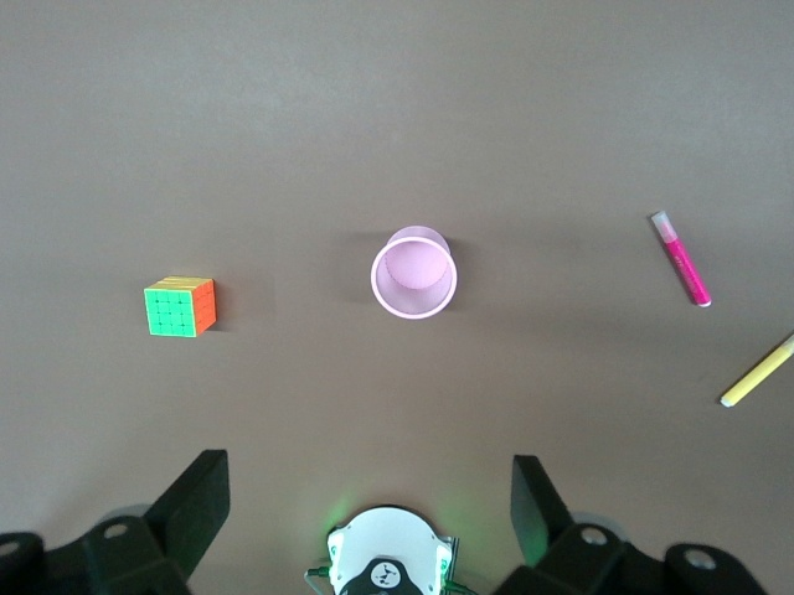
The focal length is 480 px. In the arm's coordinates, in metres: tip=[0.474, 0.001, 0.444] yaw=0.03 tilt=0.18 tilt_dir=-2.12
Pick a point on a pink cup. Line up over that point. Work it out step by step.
Pink cup: pixel (414, 273)
Where the gripper would land: (426, 269)
Gap right in the picture ≈ -0.013 m
Gap up in the picture ≈ -0.005 m
Picture right, in the arm's axes = (cos(yaw), sin(yaw)) = (cos(0.03), sin(0.03)) = (1.000, 0.030)
Picture up, in the arm's axes = (-sin(yaw), cos(yaw)) = (-0.030, 1.000)
Move = gap right × picture right + gap up × picture up = -0.013 × (1.000, 0.030) + (-0.005) × (-0.030, 1.000) = (-0.013, -0.005) m
New position = tip + move = (0.474, 0.001) + (-0.013, -0.005) = (0.461, -0.004) m
Distance to move = √((-0.013)² + (-0.005)²) = 0.014 m
Lined up already (within 0.02 m)? 0.014 < 0.02, so yes
